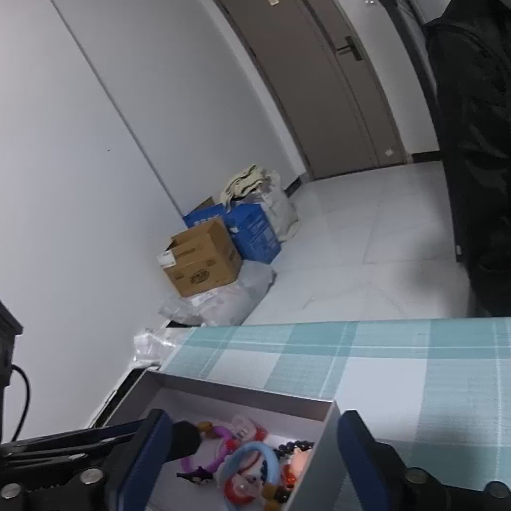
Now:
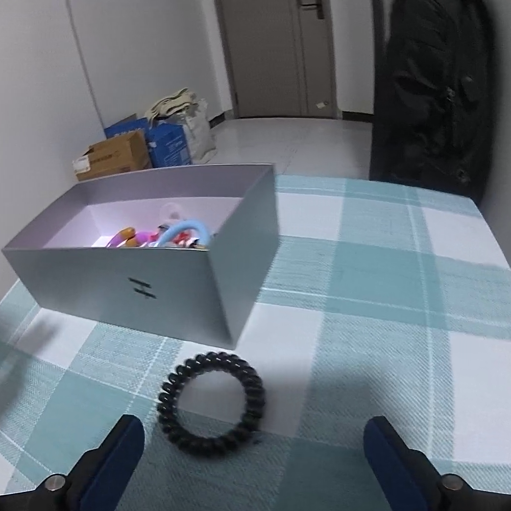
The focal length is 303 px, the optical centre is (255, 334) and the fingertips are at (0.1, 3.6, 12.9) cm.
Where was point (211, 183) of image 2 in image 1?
[276, 404]
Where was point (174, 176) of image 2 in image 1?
[242, 390]
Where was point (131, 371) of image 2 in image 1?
out of view
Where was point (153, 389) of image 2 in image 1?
out of view
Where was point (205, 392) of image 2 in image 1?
out of view
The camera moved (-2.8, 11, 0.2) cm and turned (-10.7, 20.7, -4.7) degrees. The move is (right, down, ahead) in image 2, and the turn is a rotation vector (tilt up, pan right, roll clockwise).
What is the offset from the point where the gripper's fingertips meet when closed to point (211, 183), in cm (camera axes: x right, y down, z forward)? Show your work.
In image 1: (276, 404)
Lens distortion: too large to triangulate
Estimated depth ≈ 18.5 cm
Right of the camera ≈ -3.0 cm
Down from the camera ≈ -10.2 cm
From the fingertips = (right, down, depth) - fingertips = (-3.0, -10.2, 18.5) - (0.1, 3.6, 12.9) = (-3.1, -13.8, 5.6) cm
Between the fingers? no
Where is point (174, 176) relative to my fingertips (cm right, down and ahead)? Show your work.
In image 1: (242, 390)
Lens distortion: too large to triangulate
Estimated depth ≈ 18.6 cm
Right of the camera ≈ -5.7 cm
Down from the camera ≈ -11.2 cm
From the fingertips = (right, down, depth) - fingertips = (-5.7, -11.2, 18.6) - (0.1, 3.6, 12.9) = (-5.8, -14.8, 5.7) cm
Between the fingers? no
